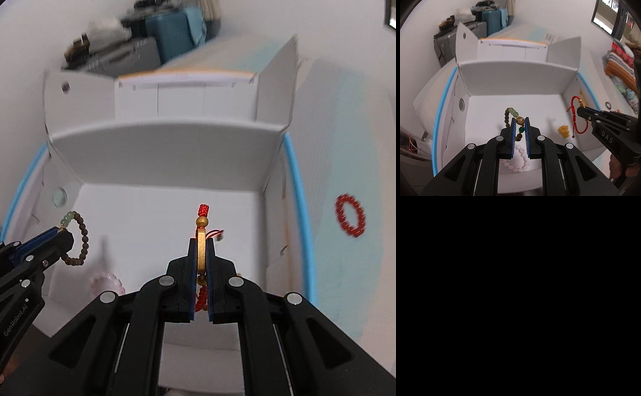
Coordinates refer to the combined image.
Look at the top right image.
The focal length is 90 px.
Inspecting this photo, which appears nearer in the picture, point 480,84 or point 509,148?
point 509,148

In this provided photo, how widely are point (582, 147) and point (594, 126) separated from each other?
19.1 centimetres

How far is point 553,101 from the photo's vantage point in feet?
0.99

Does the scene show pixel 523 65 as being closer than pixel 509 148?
No

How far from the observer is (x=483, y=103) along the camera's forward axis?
0.843 ft

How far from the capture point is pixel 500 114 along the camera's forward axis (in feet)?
0.81

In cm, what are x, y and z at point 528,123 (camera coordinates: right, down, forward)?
(1.0, 2.8, 10.4)

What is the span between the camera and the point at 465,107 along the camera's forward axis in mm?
226

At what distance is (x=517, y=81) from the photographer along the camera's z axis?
24.6cm

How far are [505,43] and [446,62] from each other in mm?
517

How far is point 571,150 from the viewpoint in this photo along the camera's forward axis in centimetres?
5.6

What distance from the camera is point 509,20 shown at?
89.5 centimetres

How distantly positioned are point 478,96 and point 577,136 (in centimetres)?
33.4

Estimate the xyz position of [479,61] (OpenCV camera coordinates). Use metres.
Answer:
(-0.088, -0.084, 0.179)

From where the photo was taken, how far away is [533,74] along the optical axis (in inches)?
9.09

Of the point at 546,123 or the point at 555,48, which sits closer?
the point at 546,123

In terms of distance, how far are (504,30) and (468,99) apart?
82.9 centimetres
